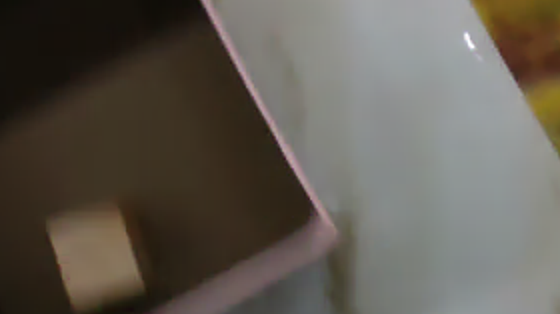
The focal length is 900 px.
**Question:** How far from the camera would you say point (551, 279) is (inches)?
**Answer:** 15.1 inches.

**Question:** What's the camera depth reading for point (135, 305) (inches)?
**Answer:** 15.0 inches.

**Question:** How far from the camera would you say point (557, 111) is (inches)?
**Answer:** 15.1 inches.

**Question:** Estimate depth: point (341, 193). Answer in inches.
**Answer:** 15.1 inches.

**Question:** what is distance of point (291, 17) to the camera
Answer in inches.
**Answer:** 15.1 inches.

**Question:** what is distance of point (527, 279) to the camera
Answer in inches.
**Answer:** 15.1 inches.

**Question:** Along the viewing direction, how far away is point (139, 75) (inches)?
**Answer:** 15.0 inches.

